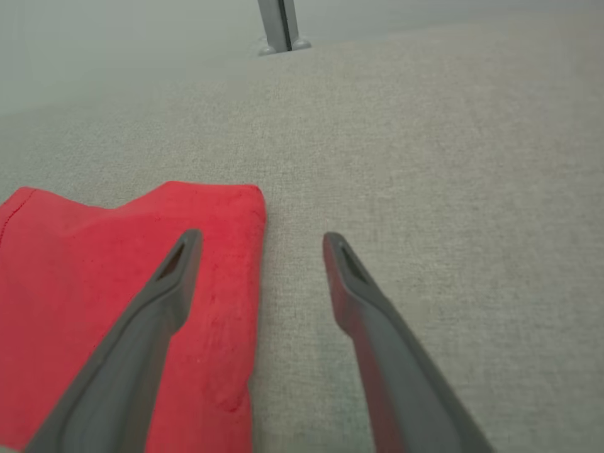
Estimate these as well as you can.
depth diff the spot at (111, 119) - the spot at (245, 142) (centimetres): 6.7
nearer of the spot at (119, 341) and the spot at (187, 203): spot at (119, 341)
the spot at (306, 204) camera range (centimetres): 20.5
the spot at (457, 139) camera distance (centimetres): 22.1
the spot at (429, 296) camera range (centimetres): 16.5
